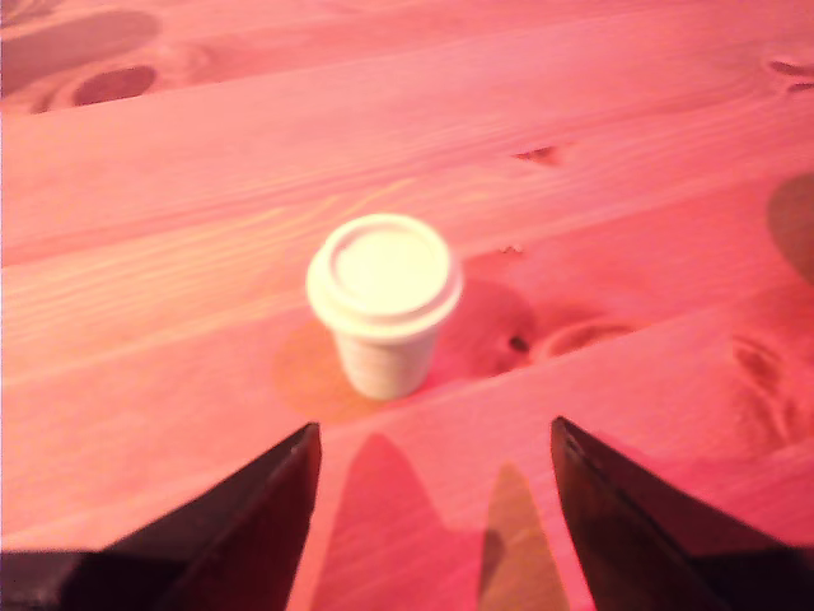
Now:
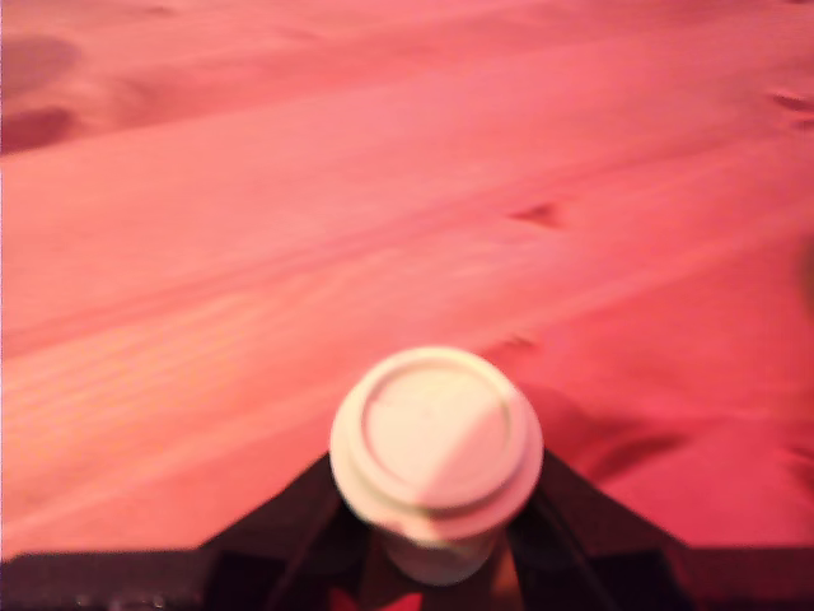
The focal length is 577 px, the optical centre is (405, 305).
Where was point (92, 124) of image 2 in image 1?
[171, 79]
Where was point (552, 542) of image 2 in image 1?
on the gripper
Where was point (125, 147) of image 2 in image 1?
[196, 97]
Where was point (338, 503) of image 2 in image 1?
on the gripper
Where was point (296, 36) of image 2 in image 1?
[342, 11]
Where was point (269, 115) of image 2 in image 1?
[314, 74]
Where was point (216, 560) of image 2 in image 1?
on the gripper
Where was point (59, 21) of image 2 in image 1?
out of view
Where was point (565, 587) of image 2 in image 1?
on the gripper
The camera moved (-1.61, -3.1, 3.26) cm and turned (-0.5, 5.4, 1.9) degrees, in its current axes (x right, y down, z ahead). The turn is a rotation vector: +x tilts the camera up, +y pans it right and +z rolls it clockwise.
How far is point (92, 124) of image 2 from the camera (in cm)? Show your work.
In image 1: (171, 79)
Lens distortion: small
Without the rotation = (171, 79) rotated by (0.5, -5.4, -1.9) degrees = (96, 72)
Disparity in y = 72 − 124 = -52 px
Pixels from centre = 72 − 305 = -233 px
Depth = (focal length × move down − pixels from centre × move ahead) ÷ disparity = (577 × (-3.1) − (-233) × 3.26) ÷ (-52) = (-1788.7 − (-759.58)) ÷ (-52) = -1029.12 ÷ (-52) = 19.8 cm
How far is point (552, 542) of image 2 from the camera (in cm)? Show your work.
In image 1: it moves with the camera, so can't triangulate
Estimated depth ≈ 8.8 cm
